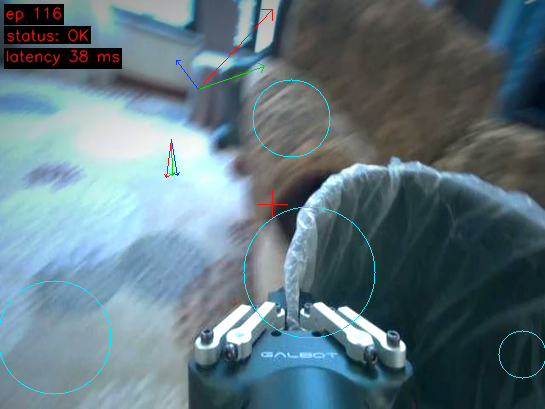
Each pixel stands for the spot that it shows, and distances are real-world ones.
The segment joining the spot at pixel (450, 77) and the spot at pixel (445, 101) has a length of 5.8 centimetres.
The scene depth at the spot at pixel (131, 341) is 74.1 centimetres.
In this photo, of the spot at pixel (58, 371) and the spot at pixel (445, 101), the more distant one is the spot at pixel (445, 101).
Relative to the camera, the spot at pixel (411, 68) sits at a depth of 80.5 centimetres.
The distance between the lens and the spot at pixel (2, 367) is 65.7 centimetres.
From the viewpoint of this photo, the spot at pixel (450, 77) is 80.8 centimetres away.
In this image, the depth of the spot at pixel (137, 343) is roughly 73.9 centimetres.
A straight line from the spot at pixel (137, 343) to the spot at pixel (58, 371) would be 17.8 centimetres long.
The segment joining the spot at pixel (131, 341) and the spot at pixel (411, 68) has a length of 98.2 centimetres.
